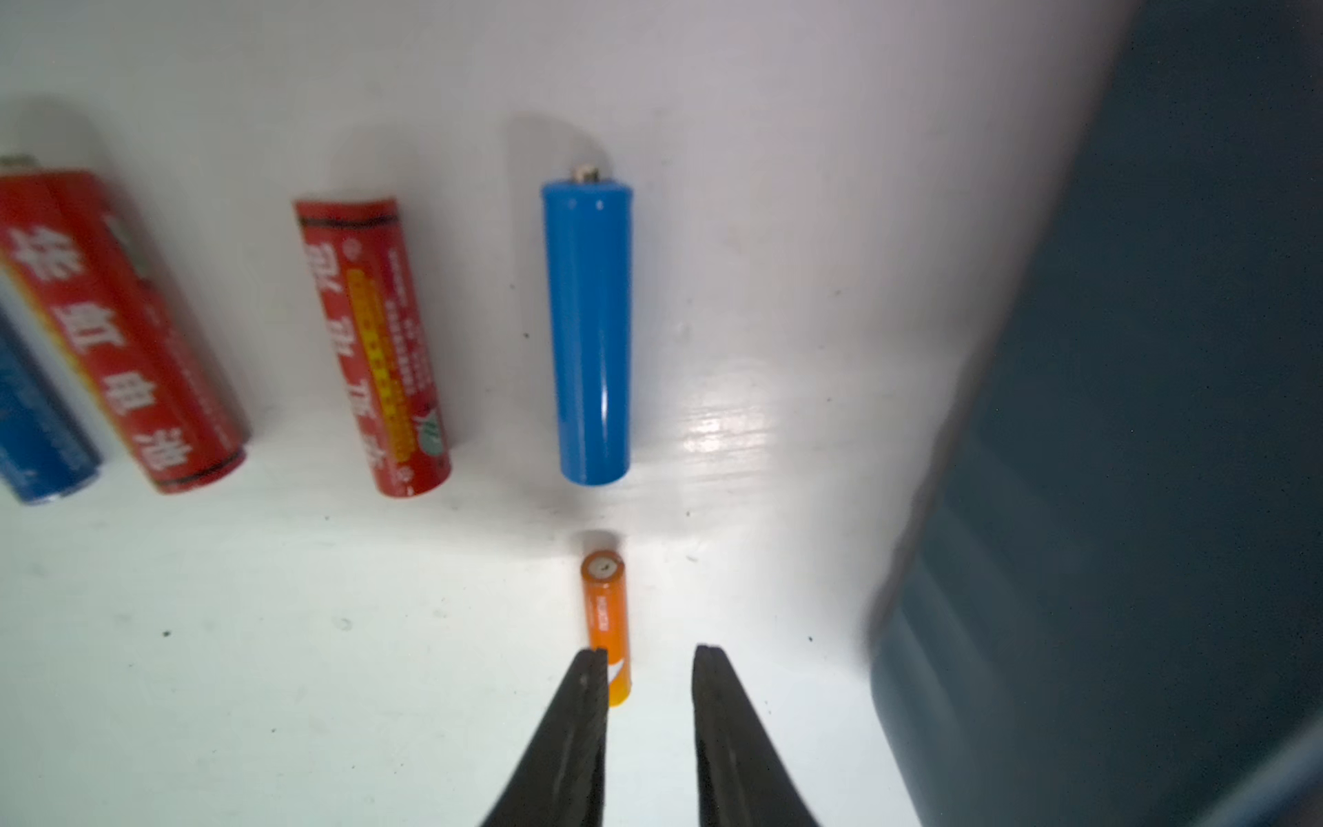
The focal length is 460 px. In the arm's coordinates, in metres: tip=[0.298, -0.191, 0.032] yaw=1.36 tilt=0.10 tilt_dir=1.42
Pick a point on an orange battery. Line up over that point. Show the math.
Orange battery: pixel (607, 621)
Going straight down, the gripper lands at: (647, 578)
Gap right in the picture ≈ -0.010 m
Gap up in the picture ≈ -0.005 m
Picture right, in the arm's axes = (cos(yaw), sin(yaw)) = (cos(1.36), sin(1.36)) = (0.209, 0.978)
Picture up, in the arm's axes = (-sin(yaw), cos(yaw)) = (-0.978, 0.209)
Move = gap right × picture right + gap up × picture up = -0.010 × (0.209, 0.978) + (-0.005) × (-0.978, 0.209) = (0.003, -0.011) m
New position = tip + move = (0.298, -0.191) + (0.003, -0.011) = (0.301, -0.202) m
Length of the move = √(0.003² + (-0.011)²) = 0.011 m
Already lined up (within 0.02 m)? 0.011 < 0.02, so yes
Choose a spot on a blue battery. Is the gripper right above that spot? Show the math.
Blue battery: pixel (587, 329)
Going straight down, the gripper lands at: (647, 578)
Gap right in the picture ≈ -0.010 m
Gap up in the picture ≈ 0.065 m
Picture right, in the arm's axes = (cos(yaw), sin(yaw)) = (cos(1.36), sin(1.36)) = (0.209, 0.978)
Picture up, in the arm's axes = (-sin(yaw), cos(yaw)) = (-0.978, 0.209)
Move = gap right × picture right + gap up × picture up = -0.010 × (0.209, 0.978) + 0.065 × (-0.978, 0.209) = (-0.066, 0.004) m
New position = tip + move = (0.298, -0.191) + (-0.066, 0.004) = (0.232, -0.187) m
Length of the move = √((-0.066)² + 0.004²) = 0.066 m
Lined up (within 0.02 m)? 0.066 ≥ 0.02, so no
